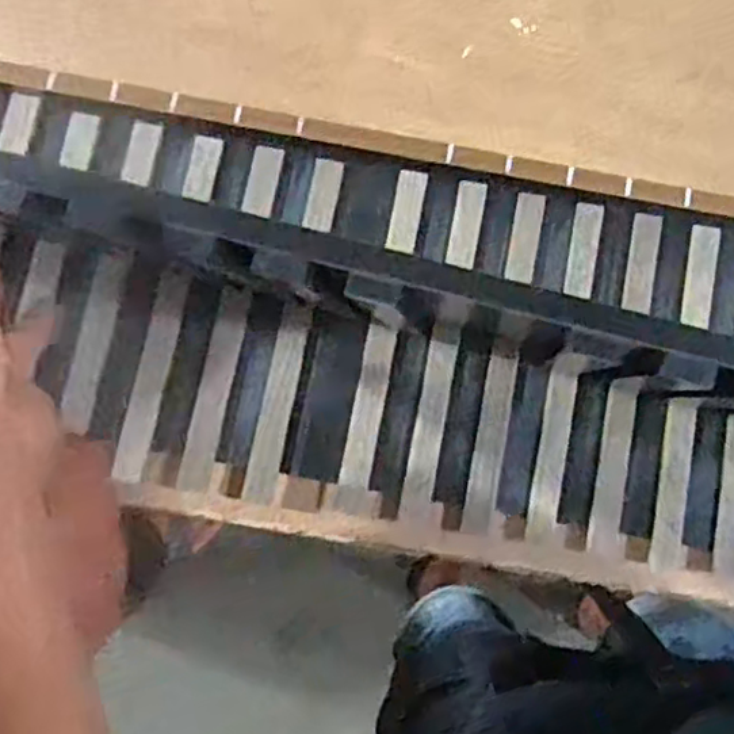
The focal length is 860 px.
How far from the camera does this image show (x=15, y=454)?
303 millimetres

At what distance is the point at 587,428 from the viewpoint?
504 millimetres

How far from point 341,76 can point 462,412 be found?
225 millimetres

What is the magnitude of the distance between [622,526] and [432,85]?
295 millimetres

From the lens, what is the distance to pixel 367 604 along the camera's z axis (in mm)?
1413

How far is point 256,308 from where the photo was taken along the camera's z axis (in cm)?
52.8

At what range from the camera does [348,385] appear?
0.524 metres

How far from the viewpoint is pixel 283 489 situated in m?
0.529

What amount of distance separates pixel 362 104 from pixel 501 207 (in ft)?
0.361

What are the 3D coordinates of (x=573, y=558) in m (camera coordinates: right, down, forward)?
(0.123, 0.112, 0.512)

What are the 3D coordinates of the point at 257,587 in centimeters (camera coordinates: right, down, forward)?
(-15.1, 32.3, 140.0)

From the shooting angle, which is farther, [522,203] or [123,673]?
[123,673]

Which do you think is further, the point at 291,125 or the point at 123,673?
the point at 123,673

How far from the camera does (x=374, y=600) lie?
4.644 ft

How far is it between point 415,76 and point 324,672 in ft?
3.519

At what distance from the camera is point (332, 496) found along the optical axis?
0.526 metres

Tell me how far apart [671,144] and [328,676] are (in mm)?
1087

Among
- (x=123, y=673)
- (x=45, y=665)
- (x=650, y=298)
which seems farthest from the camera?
(x=123, y=673)

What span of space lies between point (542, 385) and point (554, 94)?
186mm

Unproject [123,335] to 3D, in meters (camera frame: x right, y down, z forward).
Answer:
(-0.136, -0.021, 0.536)

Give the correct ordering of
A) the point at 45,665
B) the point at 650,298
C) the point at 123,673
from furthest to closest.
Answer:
the point at 123,673, the point at 650,298, the point at 45,665

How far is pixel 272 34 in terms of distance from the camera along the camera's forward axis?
1.813 ft
